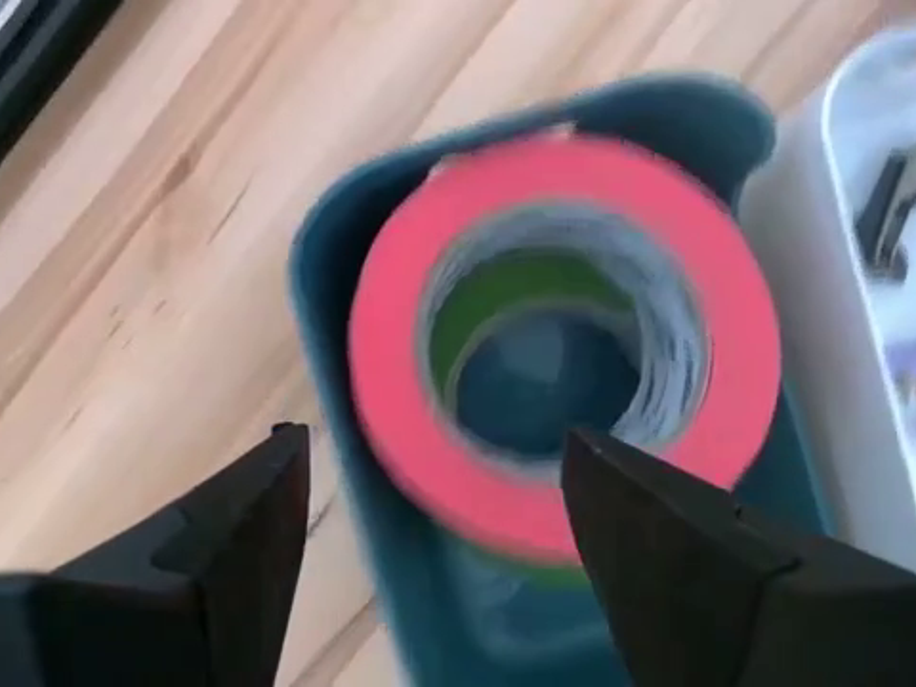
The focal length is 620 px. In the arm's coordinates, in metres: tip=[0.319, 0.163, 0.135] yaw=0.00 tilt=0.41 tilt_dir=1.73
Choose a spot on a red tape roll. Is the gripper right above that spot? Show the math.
Red tape roll: pixel (497, 506)
Going straight down, the gripper lands at: (437, 431)
Error right in the image ≈ 0.016 m
Error up in the image ≈ -0.021 m
Image right, in the arm's axes = (cos(yaw), sin(yaw)) = (cos(0.00), sin(0.00)) = (1.000, 0.000)
Image up, in the arm's axes = (-sin(yaw), cos(yaw)) = (0.000, 1.000)
Move = error right * image right + error up * image up = 0.016 * (1.000, 0.000) + (-0.021) * (0.000, 1.000) = (0.016, -0.021) m
Target = tip + move = (0.319, 0.163) + (0.016, -0.021) = (0.335, 0.142) m
Length of the move = sqrt(0.016^2 + (-0.021)^2) = 0.026 m
Lined up (within 0.02 m)? 0.026 >= 0.02, so no
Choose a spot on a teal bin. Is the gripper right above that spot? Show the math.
Teal bin: pixel (491, 628)
Going straight down, the gripper lands at: (437, 431)
Error right in the image ≈ 0.022 m
Error up in the image ≈ -0.085 m
Image right, in the arm's axes = (cos(yaw), sin(yaw)) = (cos(0.00), sin(0.00)) = (1.000, 0.000)
Image up, in the arm's axes = (-sin(yaw), cos(yaw)) = (0.000, 1.000)
Move = error right * image right + error up * image up = 0.022 * (1.000, 0.000) + (-0.085) * (0.000, 1.000) = (0.022, -0.085) m
Target = tip + move = (0.319, 0.163) + (0.022, -0.085) = (0.341, 0.078) m
Length of the move = sqrt(0.022^2 + (-0.085)^2) = 0.088 m
Lined up (within 0.02 m)? 0.088 >= 0.02, so no
